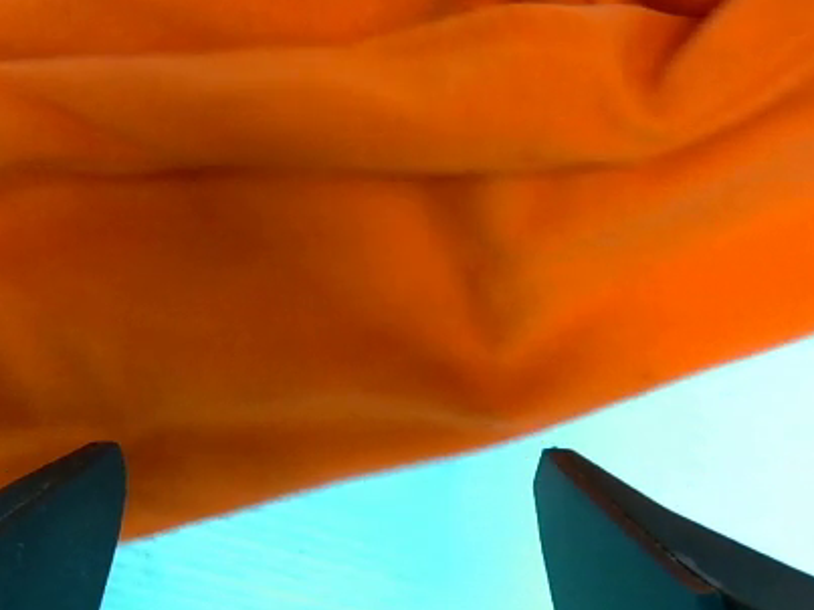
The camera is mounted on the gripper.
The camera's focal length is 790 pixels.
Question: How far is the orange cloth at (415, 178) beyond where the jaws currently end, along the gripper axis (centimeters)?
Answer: around 4 cm

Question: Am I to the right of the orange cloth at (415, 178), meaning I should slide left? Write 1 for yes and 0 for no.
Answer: 0

